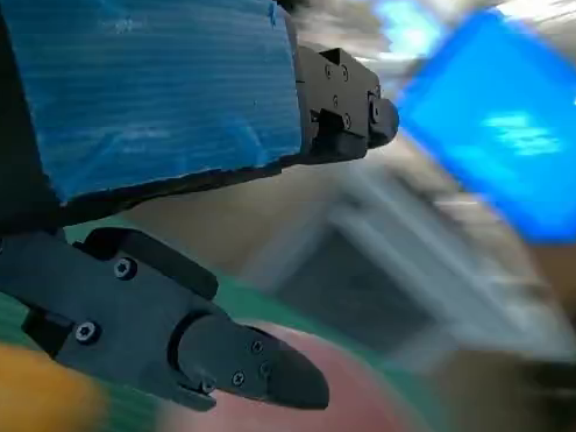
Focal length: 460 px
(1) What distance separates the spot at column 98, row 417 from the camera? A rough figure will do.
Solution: 0.26 metres
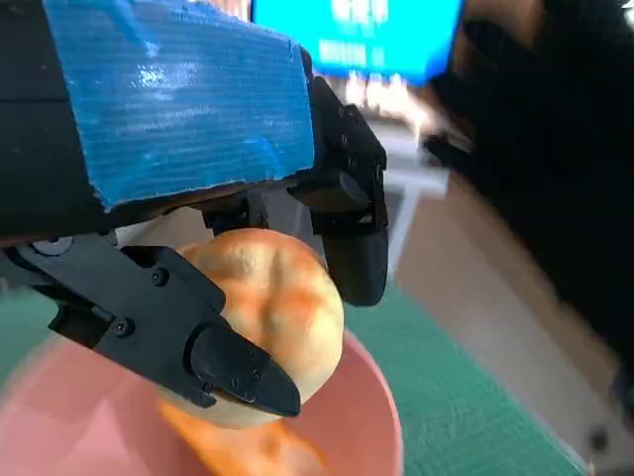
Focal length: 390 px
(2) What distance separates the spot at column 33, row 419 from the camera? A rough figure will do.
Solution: 0.18 metres
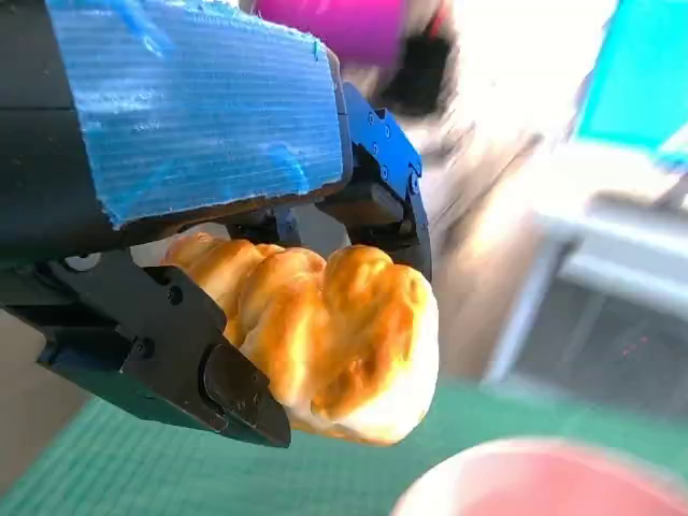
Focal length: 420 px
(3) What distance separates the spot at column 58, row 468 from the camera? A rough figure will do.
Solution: 0.25 metres
